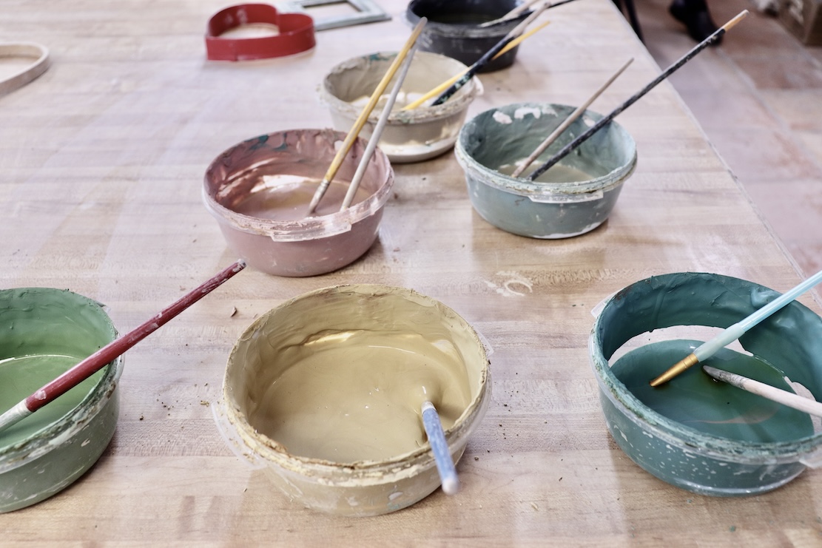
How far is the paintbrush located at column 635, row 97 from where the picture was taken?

Estimated at 78.2 centimetres.

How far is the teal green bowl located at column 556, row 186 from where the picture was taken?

Estimated at 74.2 centimetres.

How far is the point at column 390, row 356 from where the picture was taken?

Estimated at 66.0 centimetres.

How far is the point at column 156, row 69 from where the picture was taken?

Estimated at 107.7 centimetres.

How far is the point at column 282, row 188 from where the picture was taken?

Estimated at 82.4 centimetres.

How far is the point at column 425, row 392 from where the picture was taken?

Estimated at 63.2 centimetres.

